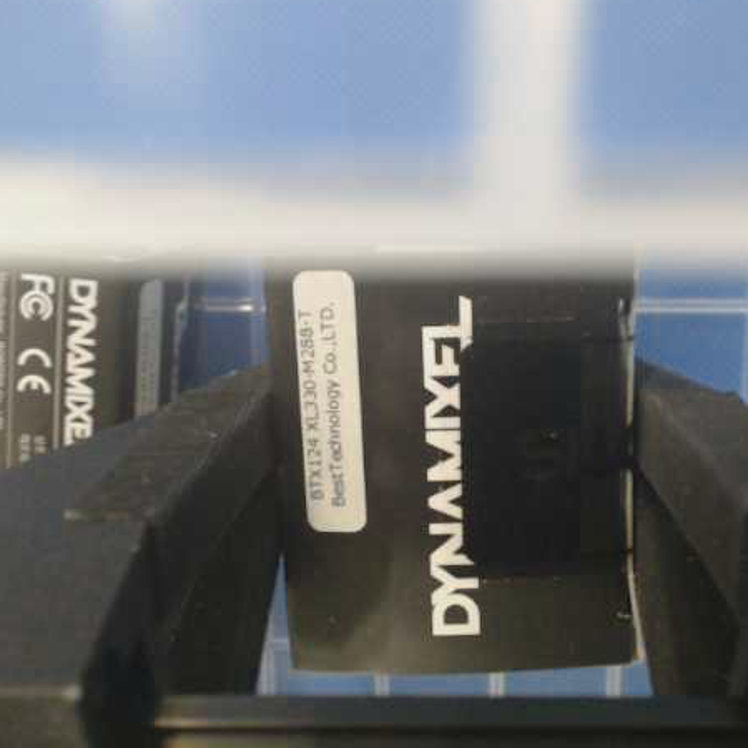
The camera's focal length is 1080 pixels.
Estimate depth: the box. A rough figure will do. 135 millimeters.
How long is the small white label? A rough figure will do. 33 millimeters.
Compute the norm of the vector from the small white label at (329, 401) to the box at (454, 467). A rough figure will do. 18 millimeters.
